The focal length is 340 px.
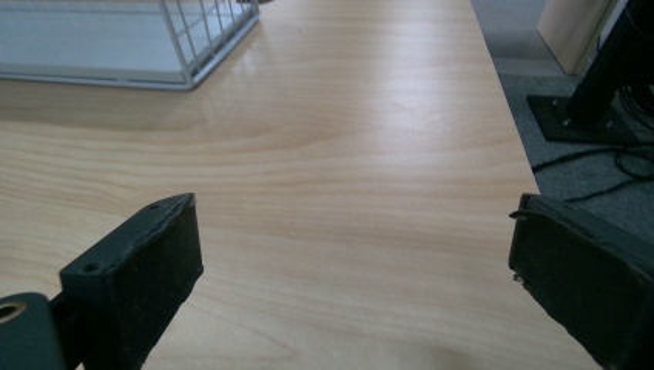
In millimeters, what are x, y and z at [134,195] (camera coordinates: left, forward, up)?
(107, 186, -6)

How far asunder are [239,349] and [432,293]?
7.8cm

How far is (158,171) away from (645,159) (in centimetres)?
150.8

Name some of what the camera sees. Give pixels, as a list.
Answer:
- rack (185, 53)

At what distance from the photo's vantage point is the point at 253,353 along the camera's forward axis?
0.403ft

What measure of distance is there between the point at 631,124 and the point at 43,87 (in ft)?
5.526

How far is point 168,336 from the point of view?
12.9 cm

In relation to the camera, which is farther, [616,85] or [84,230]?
[616,85]

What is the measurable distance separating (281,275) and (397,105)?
14.4 cm

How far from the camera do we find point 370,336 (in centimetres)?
12.4

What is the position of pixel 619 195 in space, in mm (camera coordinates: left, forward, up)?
(-913, 1037, -32)

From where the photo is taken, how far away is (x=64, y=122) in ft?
0.800

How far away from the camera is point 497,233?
152 millimetres

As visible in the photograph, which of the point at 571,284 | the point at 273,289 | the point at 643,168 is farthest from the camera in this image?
the point at 643,168

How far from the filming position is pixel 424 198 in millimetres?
170

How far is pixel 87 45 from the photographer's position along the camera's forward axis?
32.7 cm

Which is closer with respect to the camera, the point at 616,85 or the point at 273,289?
the point at 273,289

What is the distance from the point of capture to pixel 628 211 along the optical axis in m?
0.988
